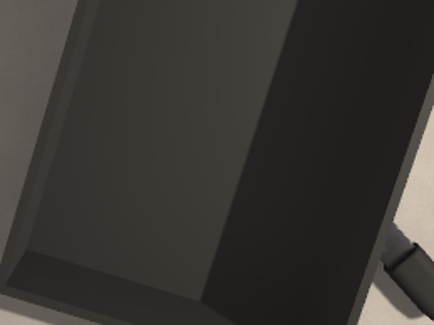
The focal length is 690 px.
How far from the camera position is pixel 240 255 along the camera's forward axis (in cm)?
25.3

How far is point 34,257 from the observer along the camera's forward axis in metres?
0.24

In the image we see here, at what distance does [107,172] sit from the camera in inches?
9.56

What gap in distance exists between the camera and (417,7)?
0.776ft

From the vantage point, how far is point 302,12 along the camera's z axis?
0.24 meters

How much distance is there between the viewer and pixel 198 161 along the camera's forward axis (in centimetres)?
24.6

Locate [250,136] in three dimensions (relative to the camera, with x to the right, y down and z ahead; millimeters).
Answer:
(11, -9, 246)

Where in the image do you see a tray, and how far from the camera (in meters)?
[250,67], 0.242 meters

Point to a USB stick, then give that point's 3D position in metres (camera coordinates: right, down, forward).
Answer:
(420,276), at (0.069, 0.039, 0.252)

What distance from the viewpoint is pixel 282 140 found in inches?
9.73

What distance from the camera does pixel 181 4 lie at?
0.24m

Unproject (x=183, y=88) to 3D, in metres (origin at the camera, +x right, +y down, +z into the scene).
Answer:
(-0.012, -0.026, 0.241)
